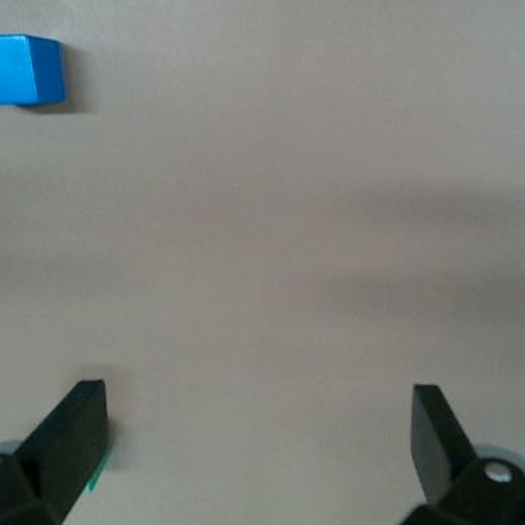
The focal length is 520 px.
How far above or below the gripper's pointing line does the blue cube located at (14, 70) sit in the in-hand camera, in m?
That's 0.134 m up, gripper frame.
What is the forward (approach-axis) distance from the jaw tips to the blue cube located at (14, 70), in m?
0.232 m or so.
Test item: indicate whether the blue cube located at (14, 70) is located left or right of the gripper.
Should be left.
